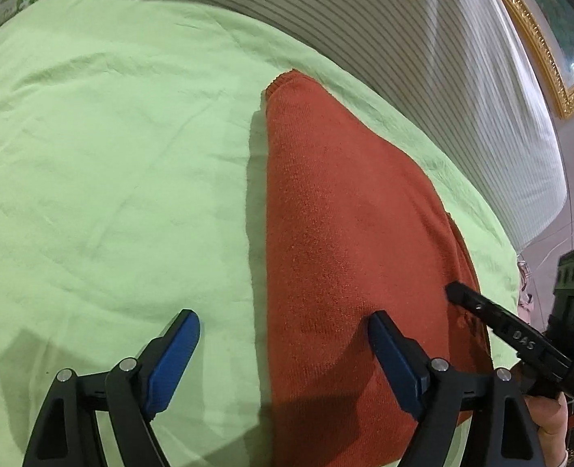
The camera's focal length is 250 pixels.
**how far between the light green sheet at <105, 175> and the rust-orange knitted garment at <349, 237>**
14.6 cm

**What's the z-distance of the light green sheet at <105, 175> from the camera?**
11.6 cm

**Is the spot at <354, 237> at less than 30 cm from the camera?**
yep

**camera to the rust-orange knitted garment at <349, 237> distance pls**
13.3 cm

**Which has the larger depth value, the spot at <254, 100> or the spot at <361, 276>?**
the spot at <254, 100>

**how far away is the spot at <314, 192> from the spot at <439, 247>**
13.7 cm

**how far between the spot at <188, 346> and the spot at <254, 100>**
19.5 cm

